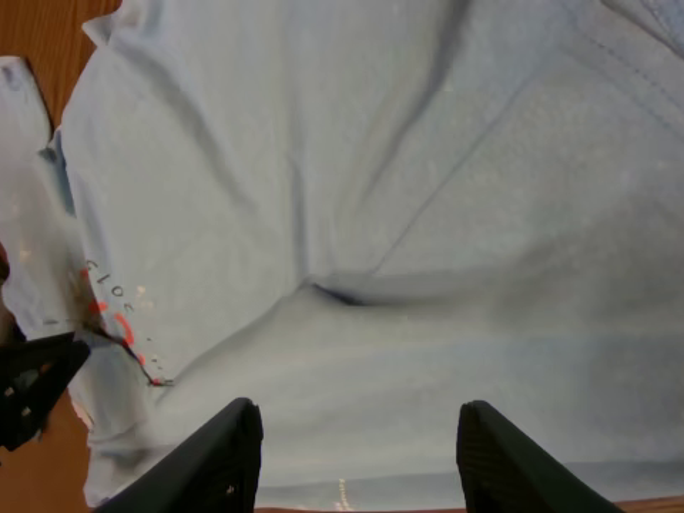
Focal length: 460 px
the spot at pixel (x=170, y=34) or the spot at pixel (x=428, y=59) farther away ... The spot at pixel (x=170, y=34)
the spot at pixel (x=428, y=59) to the spot at pixel (x=170, y=34) dist ... 16 cm
depth reading for the spot at pixel (x=647, y=153) ... 14 cm
the spot at pixel (x=499, y=121) depth ... 17 cm
the spot at pixel (x=317, y=93)/the spot at pixel (x=545, y=156) farther from lens ... The spot at pixel (x=317, y=93)
measured depth of the spot at pixel (x=506, y=116) ... 17 cm
Distance (the spot at pixel (x=506, y=116), the spot at pixel (x=647, y=153)) ... 5 cm
